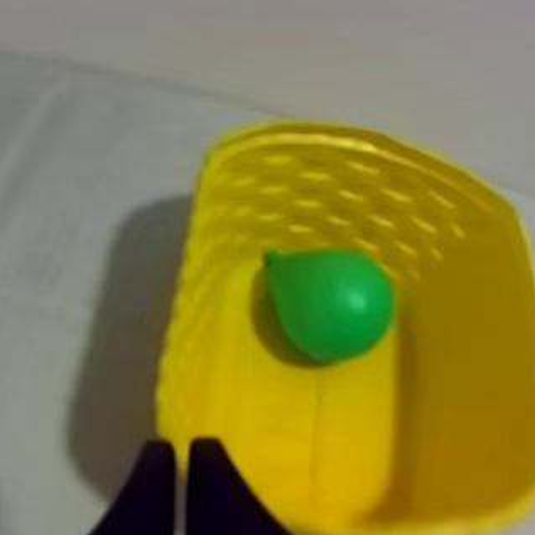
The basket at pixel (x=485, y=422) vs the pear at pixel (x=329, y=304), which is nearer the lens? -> the basket
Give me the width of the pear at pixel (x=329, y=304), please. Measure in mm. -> 74 millimeters
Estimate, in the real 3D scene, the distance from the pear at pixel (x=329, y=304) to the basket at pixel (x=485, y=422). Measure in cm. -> 11.0 centimeters
